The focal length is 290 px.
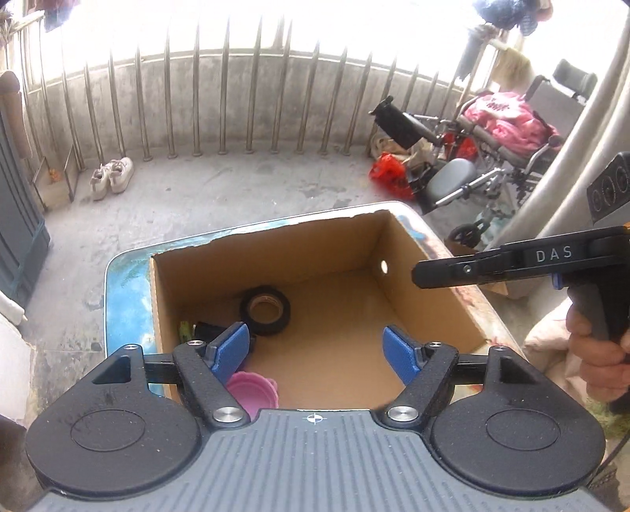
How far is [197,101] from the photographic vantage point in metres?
1.228

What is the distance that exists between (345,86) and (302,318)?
1400 mm

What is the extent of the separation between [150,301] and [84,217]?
41.65 inches

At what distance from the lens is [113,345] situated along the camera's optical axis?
292mm

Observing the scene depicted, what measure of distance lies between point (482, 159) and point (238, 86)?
1.251 m

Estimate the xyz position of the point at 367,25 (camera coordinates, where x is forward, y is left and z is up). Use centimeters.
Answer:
(109.9, -25.2, 115.4)

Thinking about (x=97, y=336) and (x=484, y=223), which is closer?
(x=97, y=336)

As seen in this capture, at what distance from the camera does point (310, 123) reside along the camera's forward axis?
1486mm

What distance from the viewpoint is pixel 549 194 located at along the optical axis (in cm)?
80.9

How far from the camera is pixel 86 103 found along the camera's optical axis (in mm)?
987

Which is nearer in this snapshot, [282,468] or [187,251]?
[282,468]

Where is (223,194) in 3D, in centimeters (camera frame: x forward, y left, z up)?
(122.5, 40.3, 28.7)

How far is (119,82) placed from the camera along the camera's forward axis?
39.30 inches

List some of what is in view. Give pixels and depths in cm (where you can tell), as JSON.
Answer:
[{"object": "open cardboard box", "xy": [425, 292]}, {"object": "railing", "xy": [252, 99], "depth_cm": 130.2}]

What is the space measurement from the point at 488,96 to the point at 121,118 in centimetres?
176.3

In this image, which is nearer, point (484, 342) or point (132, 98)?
point (484, 342)

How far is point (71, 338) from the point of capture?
662 millimetres

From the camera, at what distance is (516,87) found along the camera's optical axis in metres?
1.330
